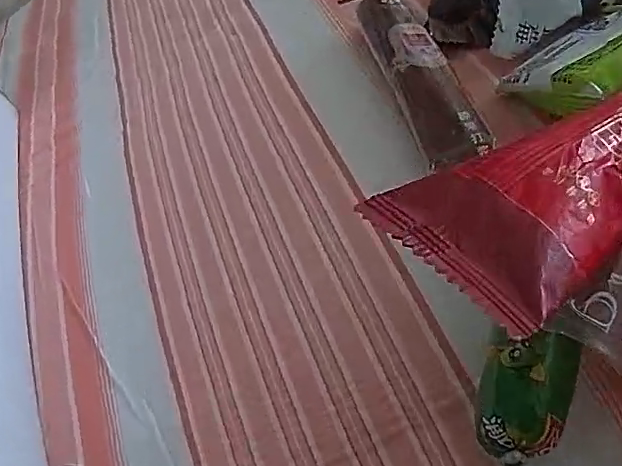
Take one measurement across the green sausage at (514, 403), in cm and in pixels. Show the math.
Actual span ~ 2.2 cm
Edges: (476, 393), (567, 418)
Apparent span = sqrt((567 - 476)**2 + (418 - 393)**2) = 94 px
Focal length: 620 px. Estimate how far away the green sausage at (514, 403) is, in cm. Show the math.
Distance from the camera = focal length * actual span / apparent span = 620 * 2.2 / 94 = 14.5 cm
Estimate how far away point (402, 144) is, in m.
0.21
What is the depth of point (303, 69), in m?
0.25
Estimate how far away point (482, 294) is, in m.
0.10
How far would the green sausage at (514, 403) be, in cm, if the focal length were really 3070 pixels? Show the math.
Distance from the camera = focal length * actual span / apparent span = 3070 * 2.2 / 94 = 71.9 cm
